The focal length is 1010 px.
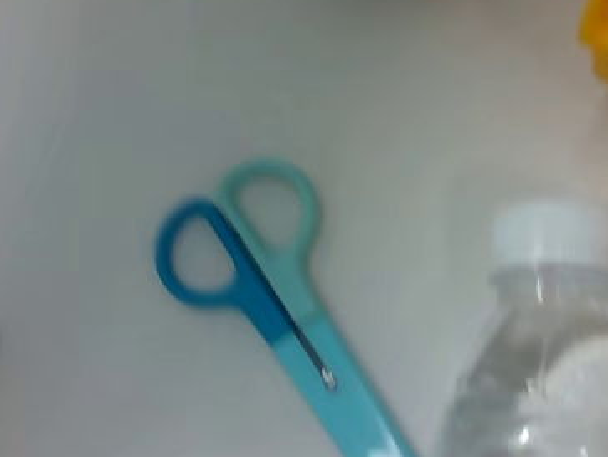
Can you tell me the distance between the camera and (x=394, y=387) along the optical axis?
28.0cm

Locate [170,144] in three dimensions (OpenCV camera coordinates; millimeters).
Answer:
(-42, -27, 320)

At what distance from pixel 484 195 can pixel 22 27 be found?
171mm

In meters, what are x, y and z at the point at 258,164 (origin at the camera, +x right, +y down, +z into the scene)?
(-0.014, -0.019, 0.306)

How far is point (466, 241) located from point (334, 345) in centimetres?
4.8

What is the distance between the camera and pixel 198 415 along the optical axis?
292mm

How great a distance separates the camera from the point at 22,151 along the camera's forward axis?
0.333 meters

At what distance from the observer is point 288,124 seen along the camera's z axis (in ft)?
1.022

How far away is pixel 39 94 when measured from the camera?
1.110 feet

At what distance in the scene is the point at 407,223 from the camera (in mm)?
293

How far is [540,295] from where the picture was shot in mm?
245

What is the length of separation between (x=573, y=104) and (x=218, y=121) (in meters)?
0.108

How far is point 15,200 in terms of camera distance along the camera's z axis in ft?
1.076

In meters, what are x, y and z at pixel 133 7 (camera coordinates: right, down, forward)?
(-0.057, -0.074, 0.340)

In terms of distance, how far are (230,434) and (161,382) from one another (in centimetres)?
2.6

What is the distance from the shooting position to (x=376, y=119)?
305 mm

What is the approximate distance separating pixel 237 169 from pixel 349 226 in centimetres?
4.0

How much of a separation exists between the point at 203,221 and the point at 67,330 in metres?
0.053
